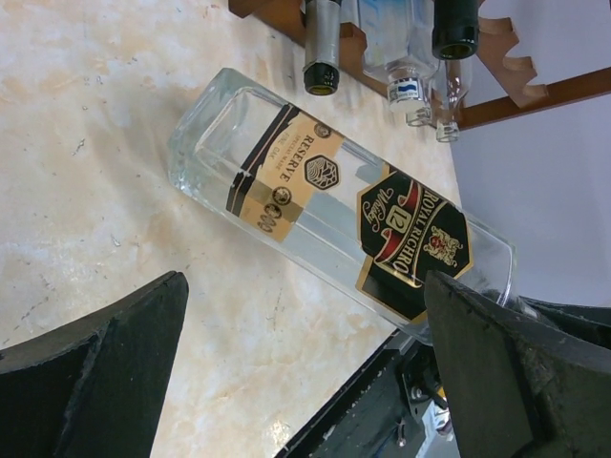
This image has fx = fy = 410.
How much jaw opening does the brown label located at [290, 167] require? (Unit: mm) No need to be exact. 36
Estimate the true distance between the brown label located at [290, 167] and the bottle located at [263, 162]. (Unit: mm) No need to be exact. 14
How much length does the brown label located at [290, 167] have? (Unit: mm) No need to be exact. 65
